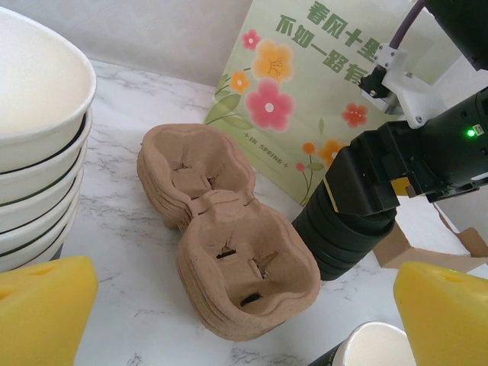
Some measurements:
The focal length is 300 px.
How far should the end effector advance along its axis to be level with the brown pulp cup carrier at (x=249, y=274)?
[1] 129 mm
[2] 80 mm
Answer: [1] 129 mm
Lining up with the top cup — what's the left/right and up/down move for the gripper?
[1] left 92 mm, up 46 mm
[2] right 92 mm, down 46 mm
[3] right 92 mm, up 46 mm
[4] left 92 mm, down 46 mm
Answer: [1] left 92 mm, up 46 mm
In the wrist cam view, is the brown pulp cup carrier up or down from where the gripper points, and by how much?
[1] up 138 mm
[2] down 138 mm
Answer: [2] down 138 mm
How much more forward travel do the fingers need to be level with the top cup?
[1] 72 mm
[2] 115 mm
Answer: [1] 72 mm
